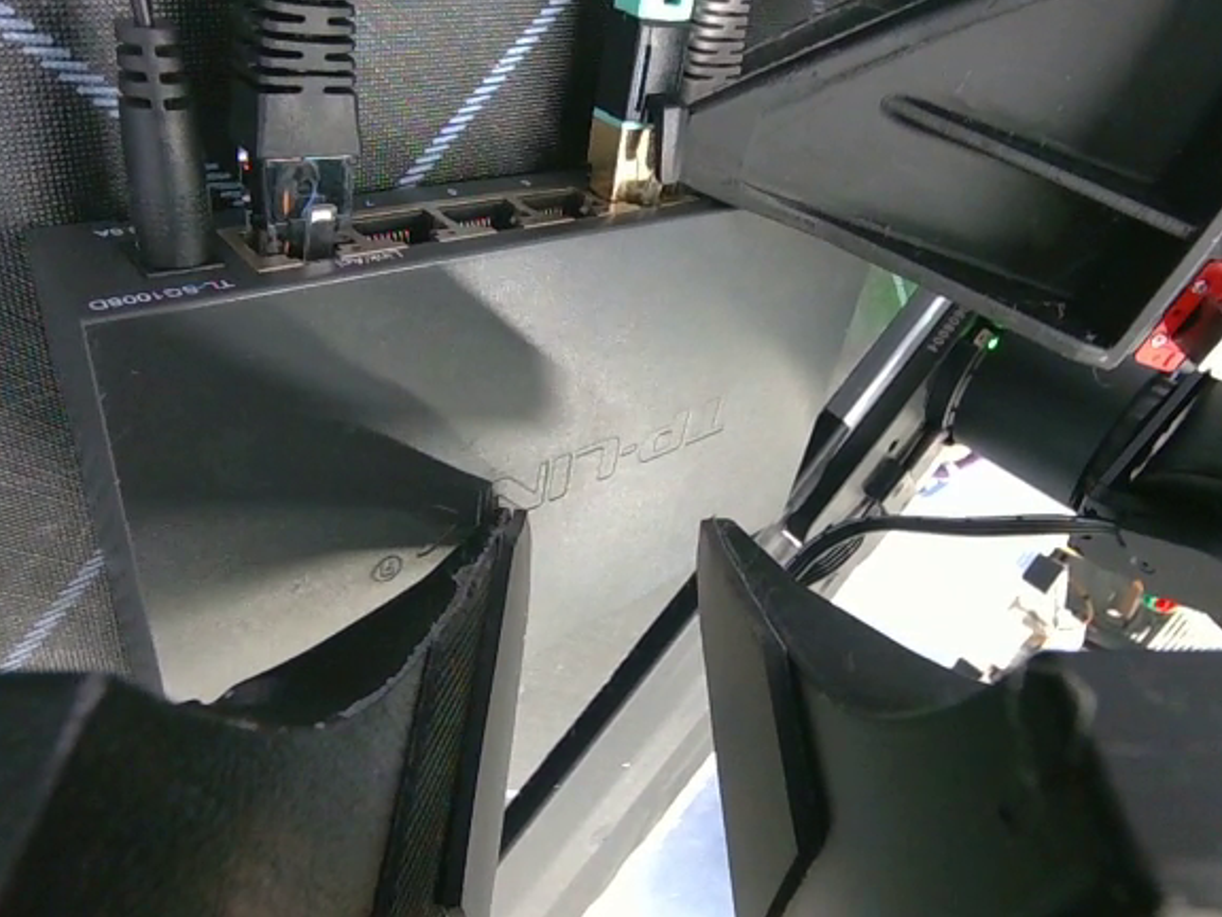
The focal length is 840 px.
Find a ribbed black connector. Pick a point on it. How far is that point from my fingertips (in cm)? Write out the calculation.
Where the fingertips would meet: pixel (609, 518), depth ≈ 14.9 cm
Ribbed black connector: pixel (170, 211), depth ≈ 9.3 cm
Ahead = object depth - fingertip depth = 9.3 - 14.9 = -5.6 cm
Right of the fingertips ≈ -4.8 cm
Down from the fingertips ≈ -4.1 cm
Total distance = √(ahead² + right² + down²) = √((-5.6)² + (-4.8)² + (-4.1)²) = 8.4 cm
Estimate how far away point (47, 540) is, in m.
0.120
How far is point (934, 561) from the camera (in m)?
0.478
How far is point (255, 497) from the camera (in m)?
0.109
